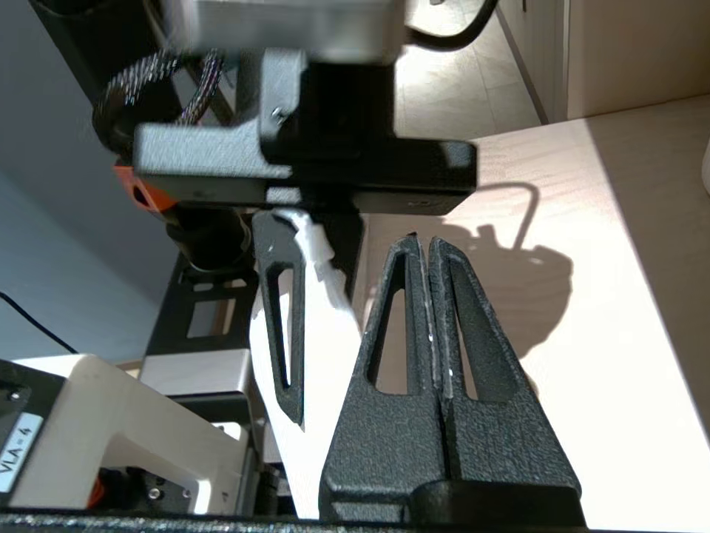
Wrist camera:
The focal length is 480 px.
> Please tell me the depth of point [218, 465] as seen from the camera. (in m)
Roughly 0.462 m
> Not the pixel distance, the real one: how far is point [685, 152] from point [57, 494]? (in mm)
Roughly 503 mm
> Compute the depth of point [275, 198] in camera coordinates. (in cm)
Roughly 16.4 cm
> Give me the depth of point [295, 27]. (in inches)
Roughly 3.5 in
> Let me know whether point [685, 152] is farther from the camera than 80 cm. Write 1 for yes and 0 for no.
0
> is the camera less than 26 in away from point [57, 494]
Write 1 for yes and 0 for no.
1
